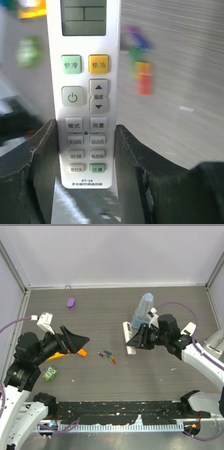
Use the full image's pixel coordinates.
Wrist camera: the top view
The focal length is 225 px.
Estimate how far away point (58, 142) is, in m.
0.130
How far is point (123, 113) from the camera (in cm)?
33.4
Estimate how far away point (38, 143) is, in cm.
10.0
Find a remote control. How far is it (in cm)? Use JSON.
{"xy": [83, 37], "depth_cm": 10.7}
